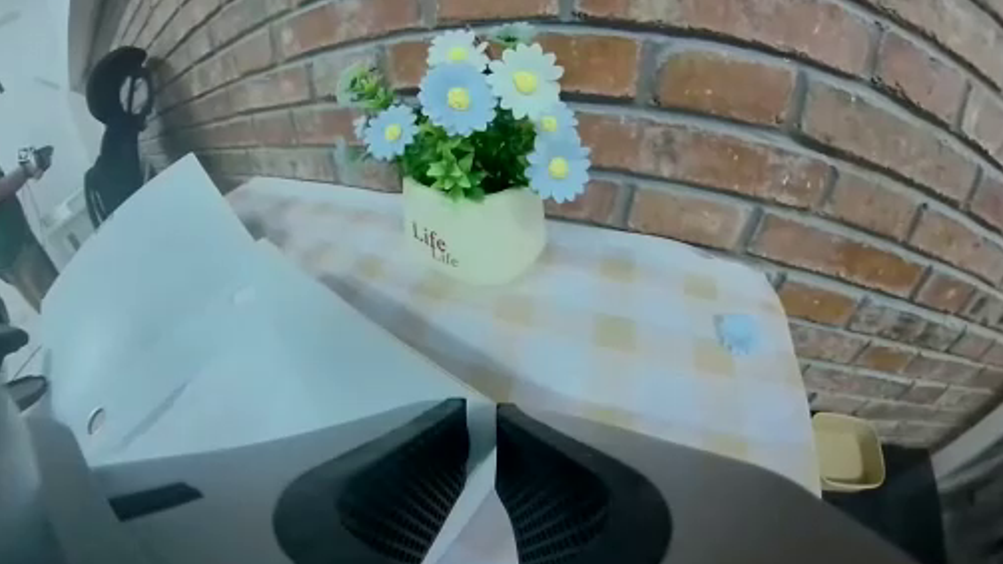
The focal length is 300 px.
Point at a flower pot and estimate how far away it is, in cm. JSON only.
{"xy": [485, 242], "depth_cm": 22.2}
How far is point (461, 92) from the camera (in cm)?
13.1
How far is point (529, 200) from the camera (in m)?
0.226
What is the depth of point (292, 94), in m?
0.339
